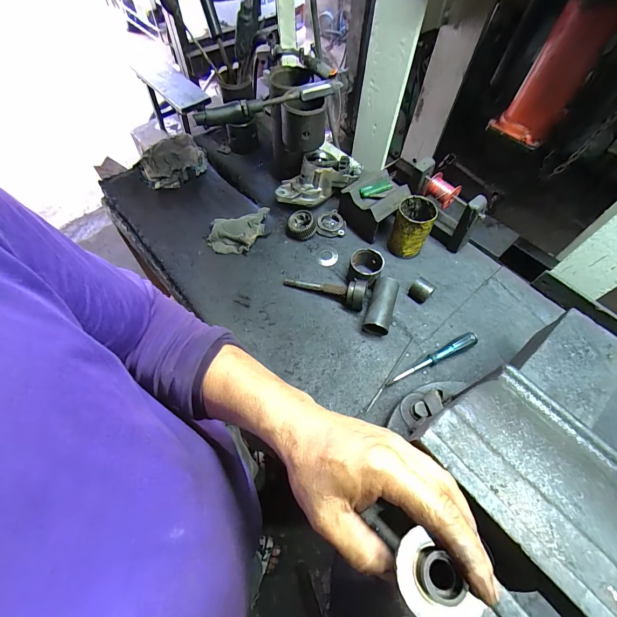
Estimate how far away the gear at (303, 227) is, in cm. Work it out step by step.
Opposite edges: (301, 209), (302, 241)
Physical size ≈ 7.4 cm
Size in pixels = sqrt((302 - 301)^2 + (241 - 209)^2) = 32 px
Focal length ≈ 310 px
Depth = focal length * physical size / size in pixels = 310 * 7.4 / 32 = 71.7 cm
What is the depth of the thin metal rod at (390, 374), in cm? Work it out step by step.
Opposite edges: (413, 338), (364, 415)
Physical size ≈ 16.7 cm
Size in pixels = sqrt((413 - 364)^2 + (415 - 338)^2) = 91 px
Depth = focal length * physical size / size in pixels = 310 * 16.7 / 91 = 56.9 cm
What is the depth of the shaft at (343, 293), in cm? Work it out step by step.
Opposite edges: (283, 284), (367, 286)
Physical size ≈ 17.2 cm
Size in pixels = sqrt((367 - 283)^2 + (286 - 284)^2) = 84 px
Depth = focal length * physical size / size in pixels = 310 * 17.2 / 84 = 63.5 cm
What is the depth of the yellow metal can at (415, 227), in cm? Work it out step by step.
Opposite edges: (425, 197), (396, 256)
Physical size ≈ 14.3 cm
Size in pixels = sqrt((425 - 396)^2 + (256 - 197)^2) = 66 px
Depth = focal length * physical size / size in pixels = 310 * 14.3 / 66 = 67.2 cm
